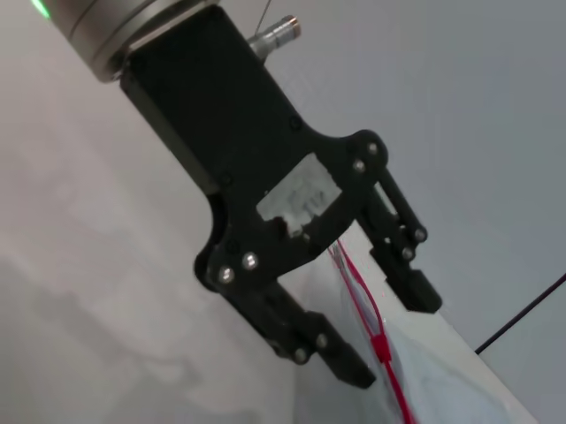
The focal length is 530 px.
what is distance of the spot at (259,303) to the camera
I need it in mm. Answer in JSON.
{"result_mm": 186}
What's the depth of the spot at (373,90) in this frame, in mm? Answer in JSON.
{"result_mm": 511}
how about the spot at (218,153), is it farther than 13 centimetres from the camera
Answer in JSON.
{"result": true}
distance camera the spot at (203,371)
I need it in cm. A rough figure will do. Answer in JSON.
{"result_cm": 35}
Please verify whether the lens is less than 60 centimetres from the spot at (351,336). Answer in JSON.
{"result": true}
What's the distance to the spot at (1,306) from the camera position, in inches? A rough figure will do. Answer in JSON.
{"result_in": 13}
